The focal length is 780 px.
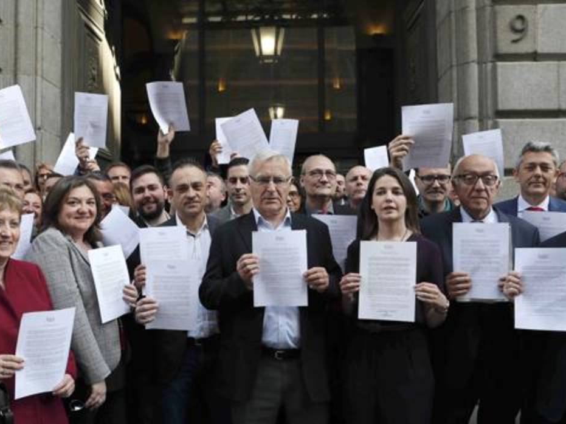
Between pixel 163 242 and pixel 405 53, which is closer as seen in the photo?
pixel 163 242

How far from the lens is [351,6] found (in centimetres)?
1274

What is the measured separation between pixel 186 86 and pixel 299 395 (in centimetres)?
888

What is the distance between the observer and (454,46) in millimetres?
8776

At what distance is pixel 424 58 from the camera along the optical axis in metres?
9.75

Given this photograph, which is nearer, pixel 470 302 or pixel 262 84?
pixel 470 302

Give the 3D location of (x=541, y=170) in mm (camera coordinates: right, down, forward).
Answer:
(1821, -290, 5593)

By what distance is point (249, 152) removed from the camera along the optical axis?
6638 millimetres

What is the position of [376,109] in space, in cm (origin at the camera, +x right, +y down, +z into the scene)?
(147, -162, 1234)

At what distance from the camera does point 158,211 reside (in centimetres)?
577

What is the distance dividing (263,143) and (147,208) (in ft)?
4.38

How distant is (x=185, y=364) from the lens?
5.04m

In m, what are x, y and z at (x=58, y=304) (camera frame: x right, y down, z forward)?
(-1.26, 0.52, 4.33)

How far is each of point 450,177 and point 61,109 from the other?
16.9ft

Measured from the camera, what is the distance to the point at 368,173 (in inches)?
253

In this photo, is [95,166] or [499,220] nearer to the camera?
[499,220]

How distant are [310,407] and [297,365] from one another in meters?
0.26

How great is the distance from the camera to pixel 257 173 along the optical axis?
465cm

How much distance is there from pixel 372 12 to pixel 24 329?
9.99 meters

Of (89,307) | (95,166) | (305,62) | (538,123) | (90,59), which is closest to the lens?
(89,307)

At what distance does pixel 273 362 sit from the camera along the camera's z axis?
4.52 metres

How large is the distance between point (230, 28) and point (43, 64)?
453cm

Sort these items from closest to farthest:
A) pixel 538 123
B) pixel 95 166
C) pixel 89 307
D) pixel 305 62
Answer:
pixel 89 307 → pixel 95 166 → pixel 538 123 → pixel 305 62
